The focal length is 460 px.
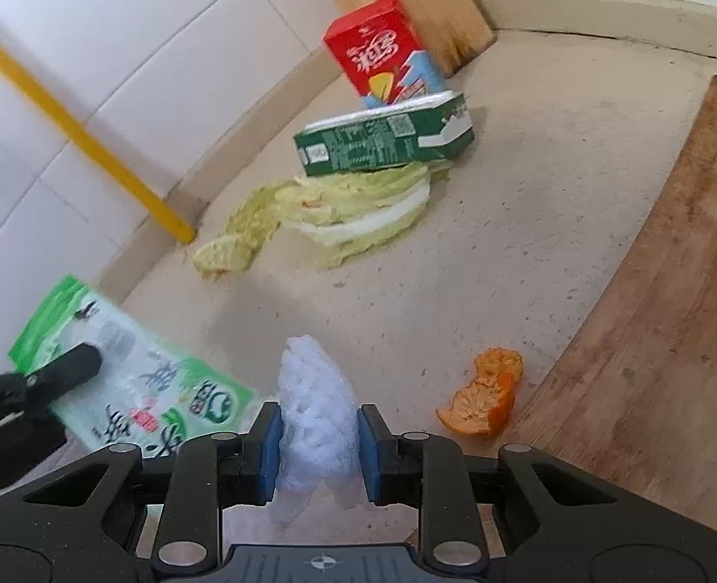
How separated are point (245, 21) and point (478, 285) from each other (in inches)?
15.97

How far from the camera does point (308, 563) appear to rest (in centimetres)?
5.4

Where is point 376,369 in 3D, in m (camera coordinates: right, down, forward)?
(0.010, 0.043, 0.259)

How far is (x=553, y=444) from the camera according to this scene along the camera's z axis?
0.539 feet

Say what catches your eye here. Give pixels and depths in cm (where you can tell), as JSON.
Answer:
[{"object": "red carton", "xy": [380, 52], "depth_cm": 32.7}, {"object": "yellow pipe", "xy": [13, 74], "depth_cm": 32.3}, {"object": "orange peel", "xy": [483, 395], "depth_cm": 20.4}, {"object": "beige counter", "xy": [542, 199], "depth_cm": 26.5}, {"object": "white foam fruit net", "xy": [318, 404]}, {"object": "wooden cutting board", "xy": [698, 323], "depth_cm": 15.5}]

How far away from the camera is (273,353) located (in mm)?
308

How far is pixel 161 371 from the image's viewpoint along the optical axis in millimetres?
209

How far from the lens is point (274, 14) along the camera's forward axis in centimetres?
46.5

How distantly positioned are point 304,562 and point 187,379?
0.17 meters

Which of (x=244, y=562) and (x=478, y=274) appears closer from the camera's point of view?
(x=244, y=562)

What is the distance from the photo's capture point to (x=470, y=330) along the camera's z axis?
24.2 cm

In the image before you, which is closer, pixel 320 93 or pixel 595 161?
pixel 595 161

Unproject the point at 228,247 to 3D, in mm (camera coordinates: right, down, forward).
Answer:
(-106, -37, 370)

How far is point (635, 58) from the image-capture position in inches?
11.41

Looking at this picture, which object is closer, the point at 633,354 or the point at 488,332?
the point at 633,354

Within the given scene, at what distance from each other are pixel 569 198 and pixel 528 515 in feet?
0.76

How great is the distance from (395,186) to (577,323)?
0.16 metres

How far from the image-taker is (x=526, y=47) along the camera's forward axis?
37.0cm
